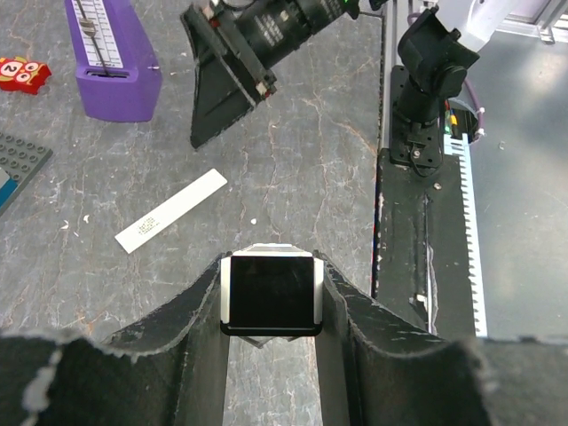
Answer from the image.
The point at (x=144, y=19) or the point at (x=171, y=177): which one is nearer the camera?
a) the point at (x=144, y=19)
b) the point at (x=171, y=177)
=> b) the point at (x=171, y=177)
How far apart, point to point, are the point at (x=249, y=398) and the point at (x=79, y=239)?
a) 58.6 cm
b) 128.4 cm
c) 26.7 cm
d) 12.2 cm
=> c) 26.7 cm
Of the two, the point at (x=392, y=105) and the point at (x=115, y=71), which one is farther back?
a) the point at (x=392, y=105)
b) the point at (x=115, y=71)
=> a) the point at (x=392, y=105)
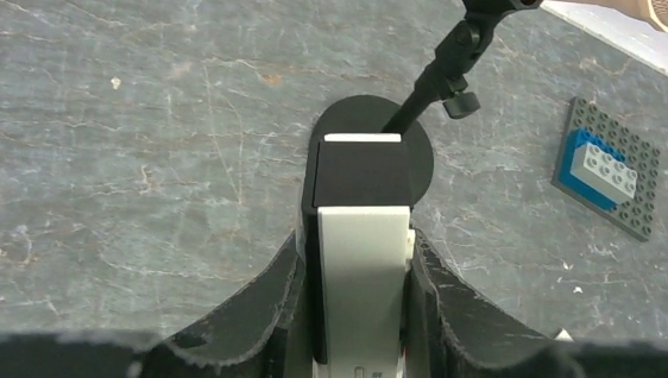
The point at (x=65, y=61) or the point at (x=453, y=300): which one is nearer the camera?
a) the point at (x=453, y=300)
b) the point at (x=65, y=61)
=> a) the point at (x=453, y=300)
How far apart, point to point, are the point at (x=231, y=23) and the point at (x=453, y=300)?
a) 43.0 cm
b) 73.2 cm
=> a) 43.0 cm
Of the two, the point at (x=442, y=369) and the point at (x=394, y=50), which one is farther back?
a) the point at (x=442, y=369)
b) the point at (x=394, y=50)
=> b) the point at (x=394, y=50)
